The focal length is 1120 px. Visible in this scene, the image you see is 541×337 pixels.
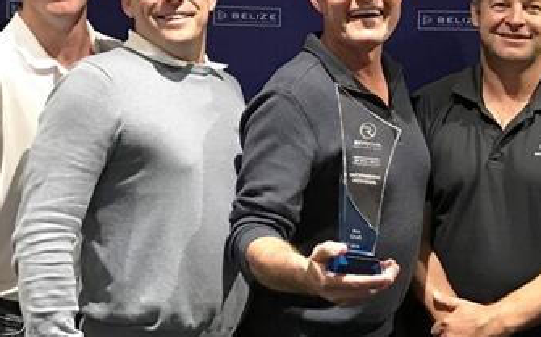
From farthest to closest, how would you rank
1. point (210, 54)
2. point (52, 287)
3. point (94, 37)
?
point (210, 54)
point (94, 37)
point (52, 287)

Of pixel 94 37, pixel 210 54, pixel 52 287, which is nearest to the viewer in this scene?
pixel 52 287

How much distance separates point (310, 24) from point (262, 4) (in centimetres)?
15

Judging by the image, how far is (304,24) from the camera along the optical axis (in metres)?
3.16

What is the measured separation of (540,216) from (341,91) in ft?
1.86

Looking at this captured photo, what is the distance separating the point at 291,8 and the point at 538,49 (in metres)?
0.78

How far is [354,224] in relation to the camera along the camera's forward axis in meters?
2.27

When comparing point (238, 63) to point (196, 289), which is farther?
point (238, 63)

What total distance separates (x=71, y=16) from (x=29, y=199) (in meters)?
0.50

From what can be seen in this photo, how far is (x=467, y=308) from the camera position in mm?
2565

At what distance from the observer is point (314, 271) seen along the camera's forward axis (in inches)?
82.1

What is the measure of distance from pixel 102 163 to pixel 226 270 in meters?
0.35

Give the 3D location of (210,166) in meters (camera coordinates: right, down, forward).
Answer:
(-0.12, 0.00, 2.34)

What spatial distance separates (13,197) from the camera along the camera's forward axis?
2.47 m

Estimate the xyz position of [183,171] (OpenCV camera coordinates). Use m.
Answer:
(-0.18, 0.01, 2.30)

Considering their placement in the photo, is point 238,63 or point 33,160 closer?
point 33,160

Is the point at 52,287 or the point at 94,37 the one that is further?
the point at 94,37

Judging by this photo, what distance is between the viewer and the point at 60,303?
7.20 feet

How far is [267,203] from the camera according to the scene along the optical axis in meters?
2.25

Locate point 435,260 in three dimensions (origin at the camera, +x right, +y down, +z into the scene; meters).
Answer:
(0.39, 0.22, 2.67)

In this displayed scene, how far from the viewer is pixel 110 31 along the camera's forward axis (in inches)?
123

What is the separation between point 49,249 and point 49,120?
27 centimetres

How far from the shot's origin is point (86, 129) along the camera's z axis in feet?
7.36
